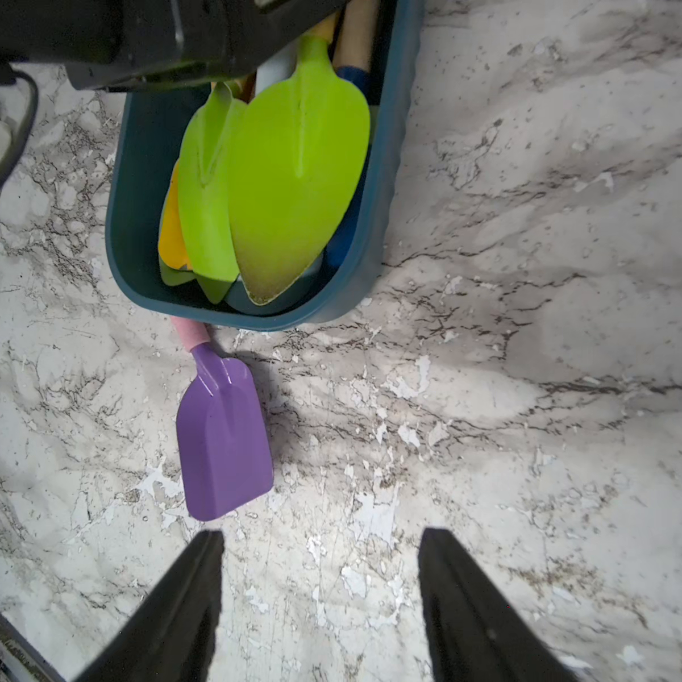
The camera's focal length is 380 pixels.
For alignment with the purple shovel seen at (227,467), is a left correction of the hand required? Reply YES or NO. Answer: YES
how far in front of the tool tip is the purple shovel, along the approach
A rough figure will do. Answer: 12 cm
